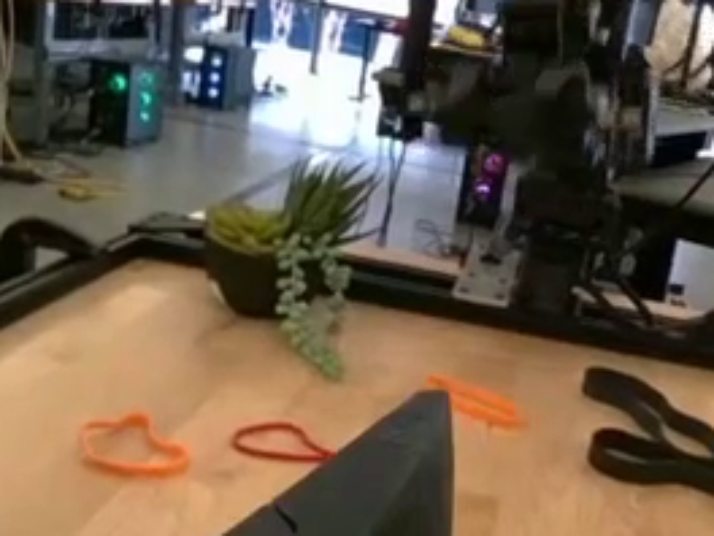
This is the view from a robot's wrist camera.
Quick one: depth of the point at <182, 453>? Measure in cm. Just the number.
50.0

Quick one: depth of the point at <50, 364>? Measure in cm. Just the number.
59.0

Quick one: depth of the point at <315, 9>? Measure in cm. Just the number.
530.6

